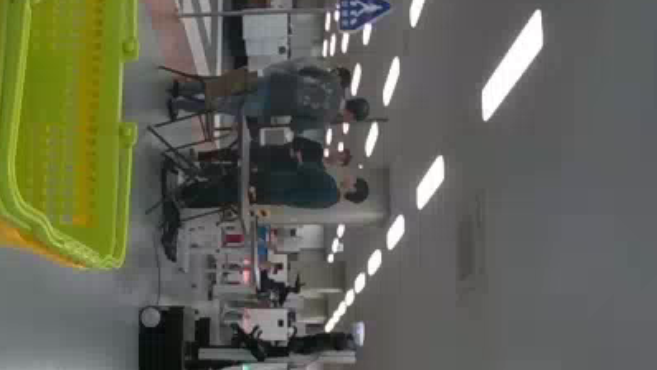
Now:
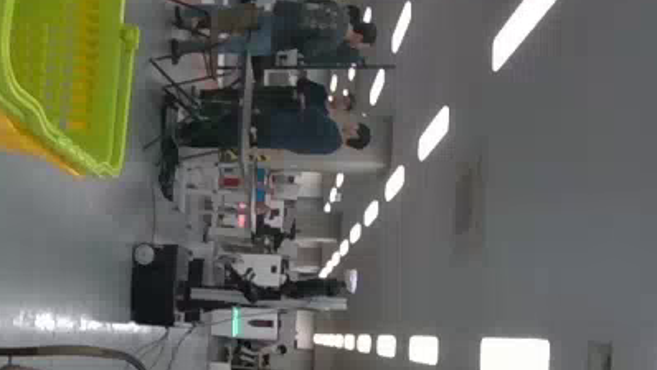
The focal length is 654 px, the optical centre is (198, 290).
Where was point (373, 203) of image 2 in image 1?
[376, 253]
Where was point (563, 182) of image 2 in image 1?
[563, 225]
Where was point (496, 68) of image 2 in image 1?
[486, 118]
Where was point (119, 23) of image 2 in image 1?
[117, 122]
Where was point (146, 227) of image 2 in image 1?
[151, 289]
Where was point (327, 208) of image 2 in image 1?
[330, 259]
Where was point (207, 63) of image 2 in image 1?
[203, 126]
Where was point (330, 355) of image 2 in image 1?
out of view
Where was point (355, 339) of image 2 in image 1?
out of view
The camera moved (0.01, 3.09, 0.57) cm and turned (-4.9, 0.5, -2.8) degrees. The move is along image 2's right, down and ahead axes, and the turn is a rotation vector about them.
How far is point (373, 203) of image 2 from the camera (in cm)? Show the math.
In image 1: (376, 253)
Lens distortion: small
Without the rotation = (376, 253) rotated by (4.9, -0.5, 2.8) degrees = (374, 205)
Parallax in y = 205 − 203 = 2 px, too small to triangulate
Depth ≈ 762.6 cm
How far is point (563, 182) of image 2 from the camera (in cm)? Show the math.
In image 1: (563, 225)
Lens distortion: small
Without the rotation = (563, 225) rotated by (4.9, -0.5, 2.8) degrees = (564, 186)
Parallax in y = 186 − 182 = 4 px, too small to triangulate
Depth ≈ 383.4 cm
